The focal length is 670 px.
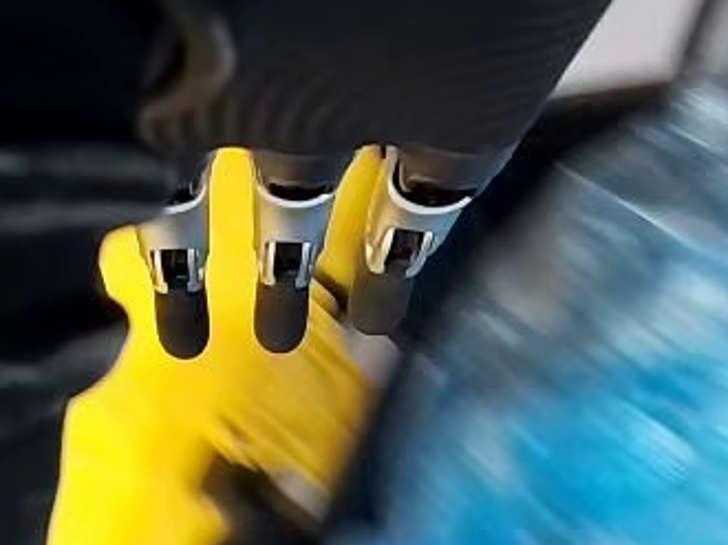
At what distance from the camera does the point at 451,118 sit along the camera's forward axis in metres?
0.083

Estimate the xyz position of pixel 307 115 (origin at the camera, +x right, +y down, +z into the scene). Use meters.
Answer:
(-0.007, -0.018, 0.080)

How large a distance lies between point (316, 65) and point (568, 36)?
25 millimetres

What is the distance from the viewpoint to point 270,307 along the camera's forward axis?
17.2 centimetres

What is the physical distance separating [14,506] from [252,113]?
0.159 ft

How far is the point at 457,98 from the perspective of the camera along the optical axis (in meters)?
0.079

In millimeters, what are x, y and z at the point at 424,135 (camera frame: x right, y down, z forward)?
(7, -16, 86)

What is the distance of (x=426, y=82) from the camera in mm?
75

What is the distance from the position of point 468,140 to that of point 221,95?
32 millimetres

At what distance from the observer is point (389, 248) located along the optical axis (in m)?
0.156

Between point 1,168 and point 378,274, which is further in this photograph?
point 378,274

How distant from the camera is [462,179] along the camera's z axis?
4.95 inches

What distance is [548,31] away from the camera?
7.2cm

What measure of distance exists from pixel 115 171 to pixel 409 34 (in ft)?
0.101

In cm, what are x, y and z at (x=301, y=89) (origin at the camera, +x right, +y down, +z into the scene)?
(-0.7, -1.9, 7.5)

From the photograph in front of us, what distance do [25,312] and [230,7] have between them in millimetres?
32

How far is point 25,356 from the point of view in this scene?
5.1 cm

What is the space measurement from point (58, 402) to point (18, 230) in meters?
0.018

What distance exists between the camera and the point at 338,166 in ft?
0.417
